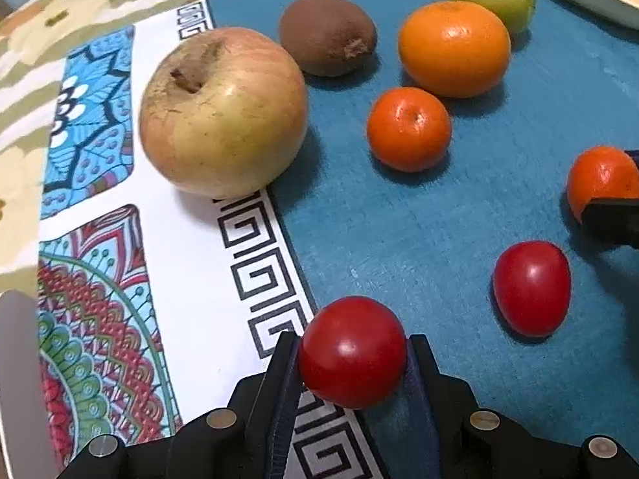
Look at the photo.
Tell me which of the teal cloth @ (x=635, y=368) and the red tomato @ (x=354, y=345) is more distant from the lens. Answer in a sentence.
=> Of the pair the teal cloth @ (x=635, y=368) and the red tomato @ (x=354, y=345), the one farther out is the teal cloth.
Please work out how wide the red tomato @ (x=354, y=345) is. Answer in a sentence.
=> From the image, the width of the red tomato @ (x=354, y=345) is estimated at 30 millimeters.
